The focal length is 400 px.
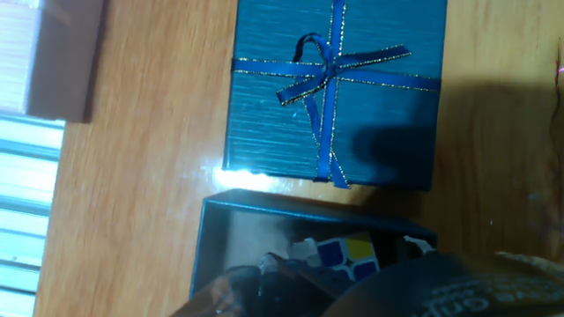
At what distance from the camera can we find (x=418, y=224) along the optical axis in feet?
0.95

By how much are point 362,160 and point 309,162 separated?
38 mm

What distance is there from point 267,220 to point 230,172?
49 mm

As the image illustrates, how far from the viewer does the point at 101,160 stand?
32.3cm

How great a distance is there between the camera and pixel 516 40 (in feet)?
1.04

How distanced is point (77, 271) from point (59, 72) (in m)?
0.16

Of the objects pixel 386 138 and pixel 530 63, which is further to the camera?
pixel 530 63

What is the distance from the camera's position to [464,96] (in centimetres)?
31.8

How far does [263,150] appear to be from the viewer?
0.29 meters

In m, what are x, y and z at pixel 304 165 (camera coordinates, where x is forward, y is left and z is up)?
(0.286, -0.012, -0.003)

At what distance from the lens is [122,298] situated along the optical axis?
32.0 cm

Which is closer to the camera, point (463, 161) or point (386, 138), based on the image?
point (386, 138)

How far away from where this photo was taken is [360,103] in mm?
286

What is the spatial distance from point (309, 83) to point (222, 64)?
0.266ft

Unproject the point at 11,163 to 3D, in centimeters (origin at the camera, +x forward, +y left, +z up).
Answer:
(32.5, 22.5, -0.2)

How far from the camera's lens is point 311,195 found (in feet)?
1.05

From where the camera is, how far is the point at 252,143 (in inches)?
11.31

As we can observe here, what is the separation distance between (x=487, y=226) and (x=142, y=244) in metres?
0.28

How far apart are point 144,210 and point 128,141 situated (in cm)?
5.8

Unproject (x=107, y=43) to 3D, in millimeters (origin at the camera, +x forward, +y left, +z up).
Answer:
(324, 146, 95)
